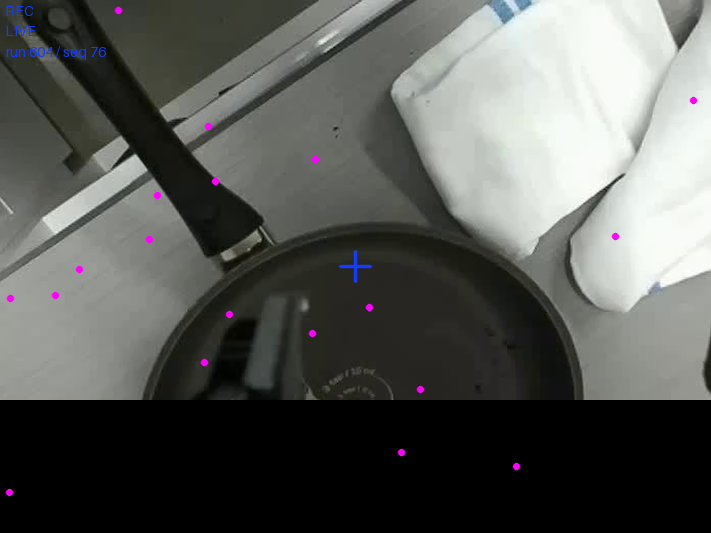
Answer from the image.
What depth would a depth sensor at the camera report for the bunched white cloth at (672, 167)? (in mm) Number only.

550

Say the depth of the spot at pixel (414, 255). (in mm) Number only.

539

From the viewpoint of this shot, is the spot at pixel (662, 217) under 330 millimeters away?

No.

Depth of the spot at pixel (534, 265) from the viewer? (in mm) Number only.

577

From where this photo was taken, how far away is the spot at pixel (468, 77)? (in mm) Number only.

514

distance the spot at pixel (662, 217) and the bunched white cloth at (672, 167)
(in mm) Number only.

43

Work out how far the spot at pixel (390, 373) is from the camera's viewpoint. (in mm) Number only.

573

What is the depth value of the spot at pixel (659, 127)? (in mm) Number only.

542

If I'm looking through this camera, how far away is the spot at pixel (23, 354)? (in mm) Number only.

540

